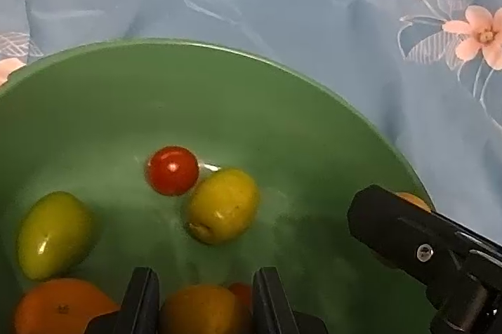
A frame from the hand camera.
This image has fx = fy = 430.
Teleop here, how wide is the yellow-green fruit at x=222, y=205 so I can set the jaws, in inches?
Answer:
1.4 in
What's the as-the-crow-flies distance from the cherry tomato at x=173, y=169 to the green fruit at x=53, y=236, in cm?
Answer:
7.8 cm
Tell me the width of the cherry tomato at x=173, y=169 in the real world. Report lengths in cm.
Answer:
3.0 cm
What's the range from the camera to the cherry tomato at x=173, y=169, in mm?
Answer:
235 mm
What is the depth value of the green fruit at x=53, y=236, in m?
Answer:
0.182 m
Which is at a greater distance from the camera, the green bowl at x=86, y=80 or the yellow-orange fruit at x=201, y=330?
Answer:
The green bowl
